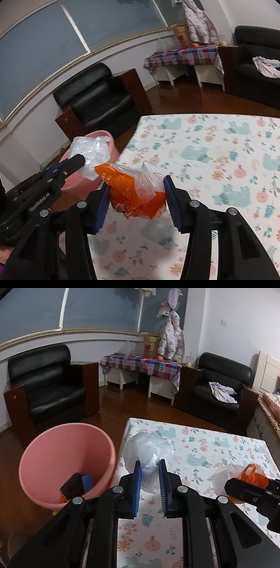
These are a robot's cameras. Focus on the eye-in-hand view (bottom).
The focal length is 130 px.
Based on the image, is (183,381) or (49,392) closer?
(49,392)

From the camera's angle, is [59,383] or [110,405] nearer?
[59,383]

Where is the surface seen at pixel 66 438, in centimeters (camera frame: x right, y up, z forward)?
(-20.1, -2.8, 31.7)

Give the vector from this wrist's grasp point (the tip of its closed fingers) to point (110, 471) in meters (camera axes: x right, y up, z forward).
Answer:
(-0.059, -0.037, 0.084)

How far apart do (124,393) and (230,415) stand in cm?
144.4

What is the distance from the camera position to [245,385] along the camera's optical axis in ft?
3.979

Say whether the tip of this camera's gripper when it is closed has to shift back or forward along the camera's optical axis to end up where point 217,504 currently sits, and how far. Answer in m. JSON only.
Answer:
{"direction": "back", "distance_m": 0.072}

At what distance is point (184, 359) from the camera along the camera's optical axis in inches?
67.60

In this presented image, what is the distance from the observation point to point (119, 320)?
1.681 metres

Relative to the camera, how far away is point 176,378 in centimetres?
139.2

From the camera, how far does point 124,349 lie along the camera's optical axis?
181.1cm

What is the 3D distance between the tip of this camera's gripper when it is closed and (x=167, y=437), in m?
0.238

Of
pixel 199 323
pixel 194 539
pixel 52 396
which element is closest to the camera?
pixel 194 539

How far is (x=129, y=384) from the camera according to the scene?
2272 mm

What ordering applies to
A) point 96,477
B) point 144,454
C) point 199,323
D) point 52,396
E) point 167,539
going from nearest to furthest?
point 144,454 → point 167,539 → point 96,477 → point 52,396 → point 199,323

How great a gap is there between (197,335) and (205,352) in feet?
0.941

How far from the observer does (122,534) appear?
0.505 feet

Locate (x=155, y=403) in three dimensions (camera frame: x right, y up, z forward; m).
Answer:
(0.200, 0.320, 1.694)

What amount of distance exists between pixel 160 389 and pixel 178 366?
41.7 cm

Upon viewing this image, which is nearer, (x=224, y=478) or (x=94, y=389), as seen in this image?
(x=224, y=478)

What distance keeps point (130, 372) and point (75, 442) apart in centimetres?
195.1

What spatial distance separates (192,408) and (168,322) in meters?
1.272

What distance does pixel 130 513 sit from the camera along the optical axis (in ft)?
0.215

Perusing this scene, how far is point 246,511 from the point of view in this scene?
0.165 metres

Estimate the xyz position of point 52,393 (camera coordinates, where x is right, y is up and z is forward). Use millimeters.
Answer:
(-794, 310, 969)

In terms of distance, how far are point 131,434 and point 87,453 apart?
0.469 ft

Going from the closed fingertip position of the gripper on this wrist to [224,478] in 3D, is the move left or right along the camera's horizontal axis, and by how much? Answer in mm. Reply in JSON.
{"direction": "right", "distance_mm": 88}
